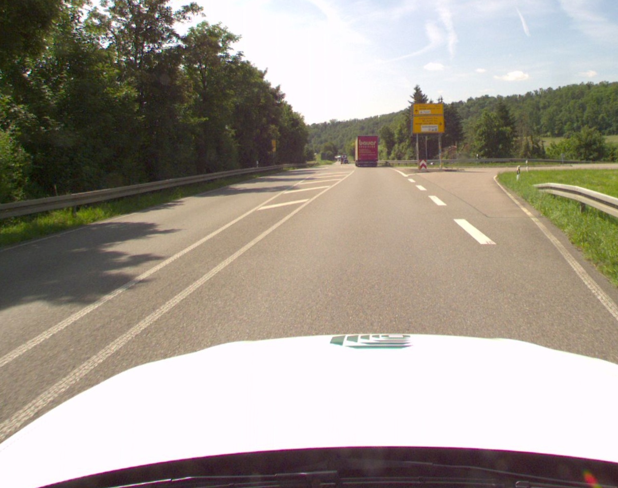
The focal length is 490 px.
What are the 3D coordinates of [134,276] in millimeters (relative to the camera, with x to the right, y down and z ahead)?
(-2159, 353, 6714)

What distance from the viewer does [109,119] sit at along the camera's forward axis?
2094 centimetres

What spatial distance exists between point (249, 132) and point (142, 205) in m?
28.4

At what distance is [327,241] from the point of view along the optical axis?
8.53 meters

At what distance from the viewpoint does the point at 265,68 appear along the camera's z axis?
2115 inches

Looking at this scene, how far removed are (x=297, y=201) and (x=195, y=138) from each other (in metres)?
19.3

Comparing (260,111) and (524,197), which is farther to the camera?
(260,111)

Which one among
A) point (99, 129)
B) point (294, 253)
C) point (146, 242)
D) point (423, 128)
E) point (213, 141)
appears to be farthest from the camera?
point (423, 128)

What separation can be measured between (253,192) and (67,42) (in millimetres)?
8853

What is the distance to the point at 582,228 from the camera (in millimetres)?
7686

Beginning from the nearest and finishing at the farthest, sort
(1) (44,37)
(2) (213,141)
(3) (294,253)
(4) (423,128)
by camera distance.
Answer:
(3) (294,253)
(1) (44,37)
(2) (213,141)
(4) (423,128)

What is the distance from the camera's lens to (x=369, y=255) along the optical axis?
23.7 ft

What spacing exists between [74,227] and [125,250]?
4.84 m

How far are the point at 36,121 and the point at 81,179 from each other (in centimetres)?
231

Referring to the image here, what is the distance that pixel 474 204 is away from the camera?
13.5 metres

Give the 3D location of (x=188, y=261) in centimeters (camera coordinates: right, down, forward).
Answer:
(-165, 20, 736)

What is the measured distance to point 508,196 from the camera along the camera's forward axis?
1593cm

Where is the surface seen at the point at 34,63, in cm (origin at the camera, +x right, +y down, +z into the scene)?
(-945, -622, 1740)

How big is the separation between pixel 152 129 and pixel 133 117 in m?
2.60

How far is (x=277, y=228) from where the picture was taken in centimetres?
1016

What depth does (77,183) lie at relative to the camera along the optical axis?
17.6m

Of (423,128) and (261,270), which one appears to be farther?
(423,128)

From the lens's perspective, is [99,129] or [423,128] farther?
[423,128]
